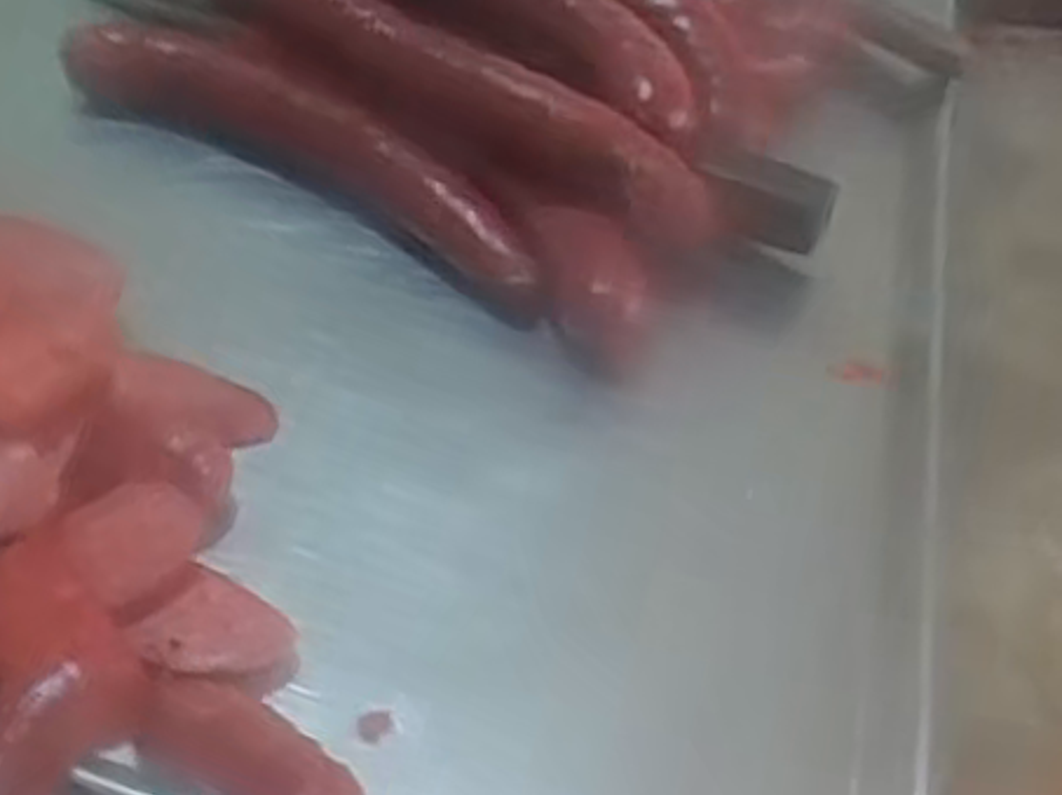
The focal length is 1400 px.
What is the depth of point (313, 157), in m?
0.595
